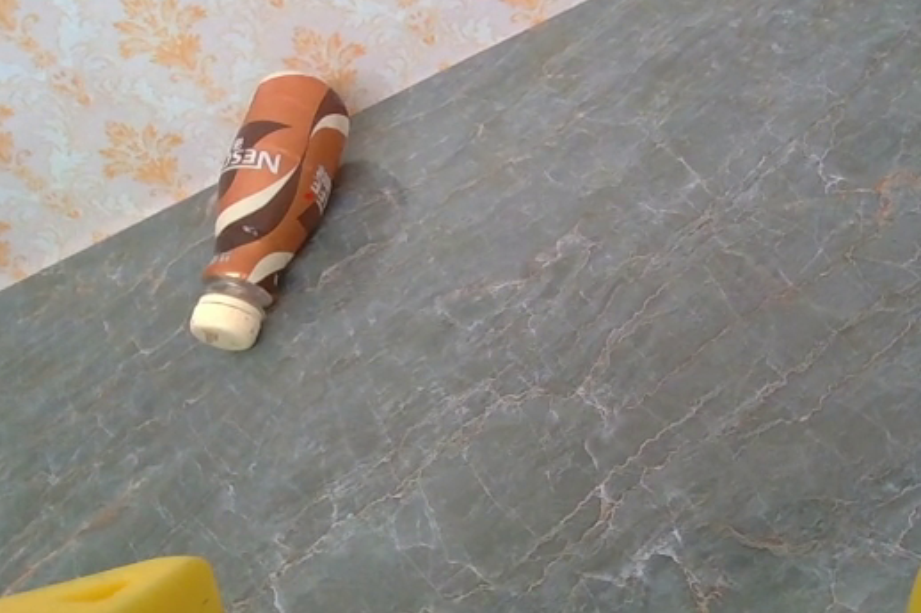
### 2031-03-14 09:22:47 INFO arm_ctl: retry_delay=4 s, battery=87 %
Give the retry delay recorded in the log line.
4 s

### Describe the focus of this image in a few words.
Slightly soft, but mostly clear

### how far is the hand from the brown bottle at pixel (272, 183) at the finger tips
~33.8 centimetres.

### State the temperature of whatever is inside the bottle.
Can't tell from a photo

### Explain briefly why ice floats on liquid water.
Ice floats because water expands as it freezes, making ice less dense than the liquid.

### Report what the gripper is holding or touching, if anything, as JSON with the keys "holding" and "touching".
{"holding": null, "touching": null}

